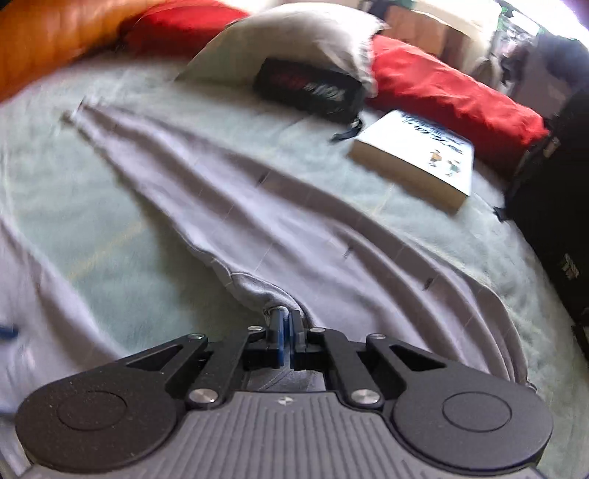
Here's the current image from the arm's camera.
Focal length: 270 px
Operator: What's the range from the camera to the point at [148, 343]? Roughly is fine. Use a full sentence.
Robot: The range from the camera to the point at [148, 343] is 0.17 m.
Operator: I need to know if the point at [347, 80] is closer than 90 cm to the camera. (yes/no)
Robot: Yes
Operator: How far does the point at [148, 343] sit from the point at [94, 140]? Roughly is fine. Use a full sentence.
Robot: As the crow flies, the point at [94, 140] to the point at [148, 343] is 0.34 m.
